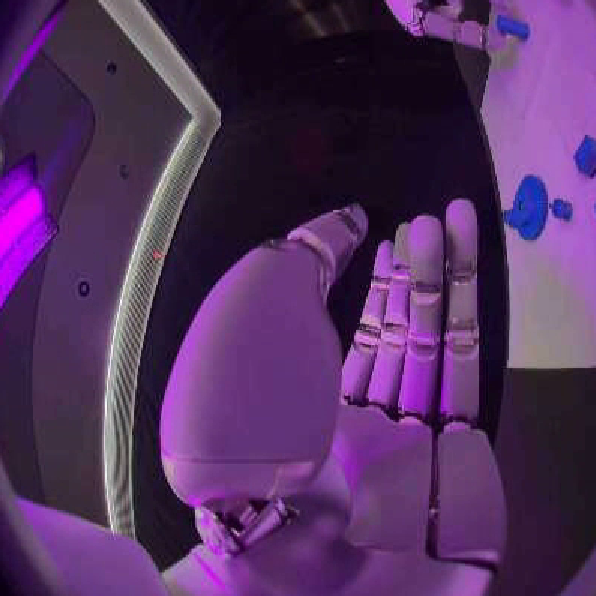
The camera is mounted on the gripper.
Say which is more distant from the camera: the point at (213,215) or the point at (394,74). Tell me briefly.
The point at (213,215) is deeper.

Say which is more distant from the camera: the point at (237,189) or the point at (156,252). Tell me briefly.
The point at (156,252) is deeper.

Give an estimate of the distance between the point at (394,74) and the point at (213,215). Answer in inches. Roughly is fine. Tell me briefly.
45 in

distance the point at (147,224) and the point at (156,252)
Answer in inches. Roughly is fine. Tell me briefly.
Close to 7 in.

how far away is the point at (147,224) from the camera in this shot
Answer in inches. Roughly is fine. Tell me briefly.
Its depth is about 46 in.

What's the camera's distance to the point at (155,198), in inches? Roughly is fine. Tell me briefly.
The point at (155,198) sits about 46 in away.

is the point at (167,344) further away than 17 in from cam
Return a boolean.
True

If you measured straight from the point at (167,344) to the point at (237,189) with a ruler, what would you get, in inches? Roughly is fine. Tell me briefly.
They're about 33 in apart.

